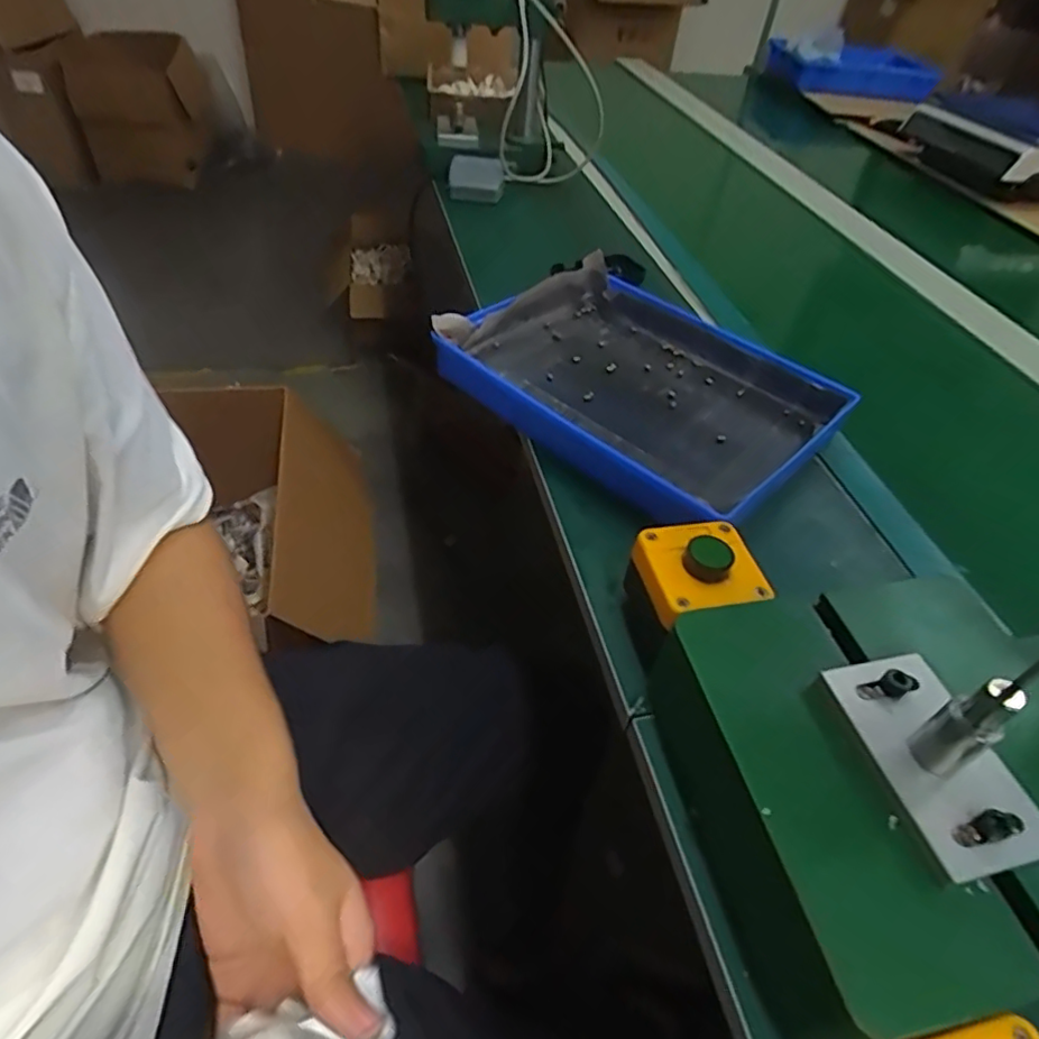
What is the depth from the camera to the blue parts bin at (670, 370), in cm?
59.7
